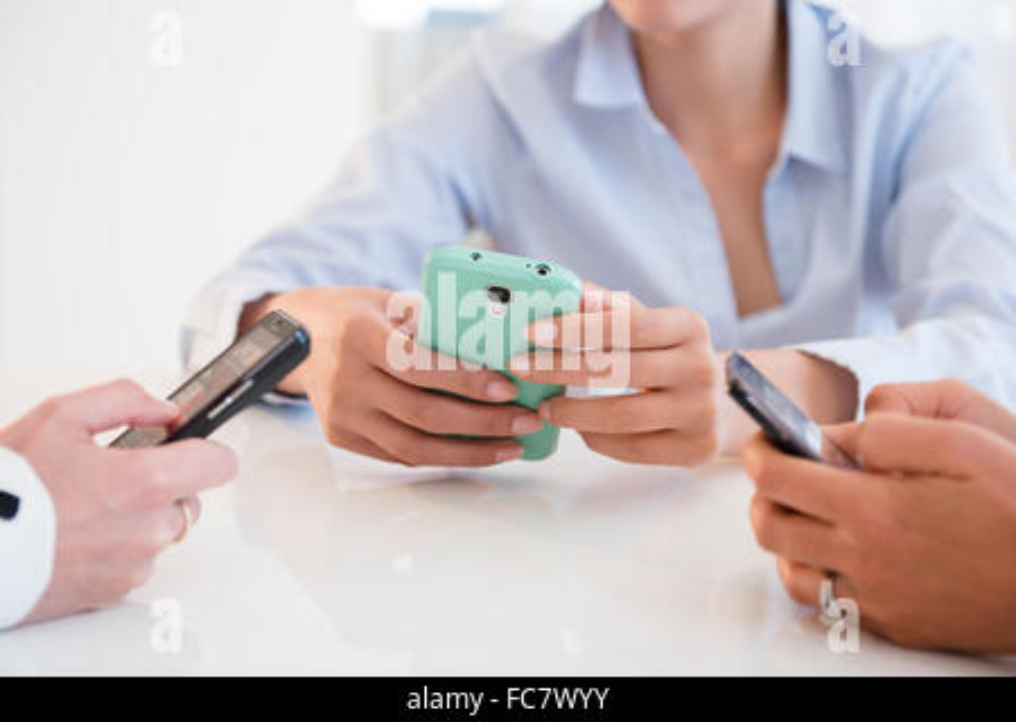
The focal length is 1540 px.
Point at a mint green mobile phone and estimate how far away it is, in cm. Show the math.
Location: (495, 317)
Edges: (457, 247), (556, 447)
Apparent size = √((556 - 457)² + (447 - 247)²) = 223 px
Actual size ≈ 11.2 cm
Depth = focal length × actual size / apparent size = 1540 × 11.2 / 223 = 77.3 cm
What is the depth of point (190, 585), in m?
0.720
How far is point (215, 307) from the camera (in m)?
1.057
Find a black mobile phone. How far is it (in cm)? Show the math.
Location: (229, 382)
Edges: (114, 447), (303, 328)
Apparent size = √((303 - 114)² + (447 - 328)²) = 223 px
Actual size ≈ 10.3 cm
Depth = focal length × actual size / apparent size = 1540 × 10.3 / 223 = 71.1 cm
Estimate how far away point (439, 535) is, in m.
0.782
